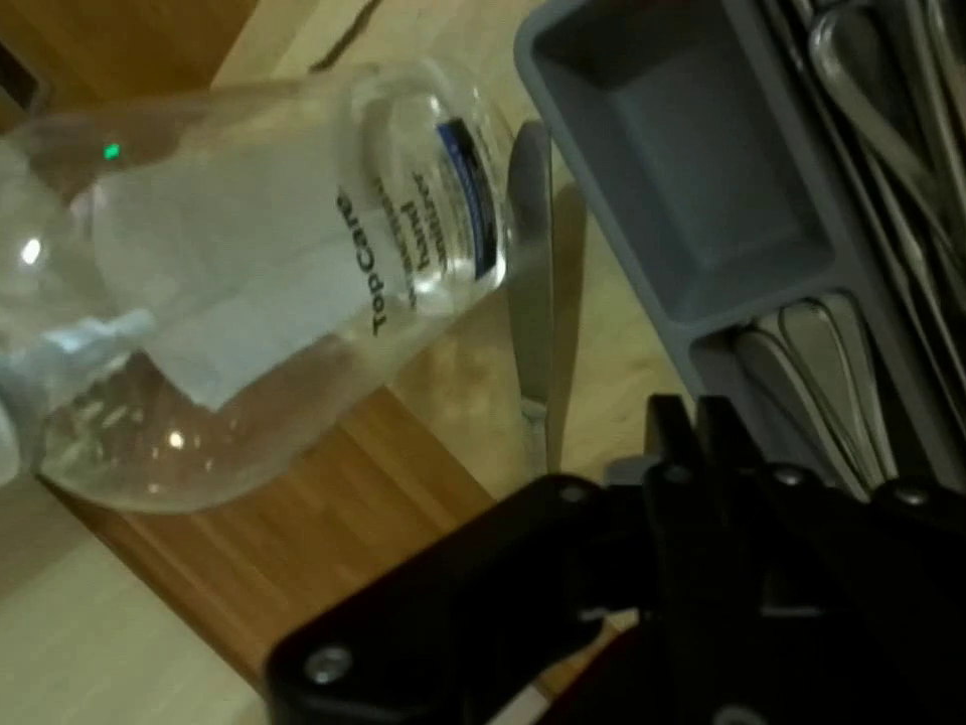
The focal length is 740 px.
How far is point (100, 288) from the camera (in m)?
0.141
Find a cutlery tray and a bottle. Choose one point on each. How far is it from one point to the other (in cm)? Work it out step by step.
Cutlery tray: pixel (722, 172), depth ≈ 27.2 cm
Bottle: pixel (263, 242), depth ≈ 17.2 cm
Gap in the image plane ≈ 13.7 cm
Depth gap = 27.2 − 17.2 = 10.0 cm
Total distance = √(gap in the image plane² + depth gap²) = √(13.7² + 10.0²) = 17.0 cm
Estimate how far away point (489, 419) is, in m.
0.362
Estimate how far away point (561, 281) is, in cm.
31.6
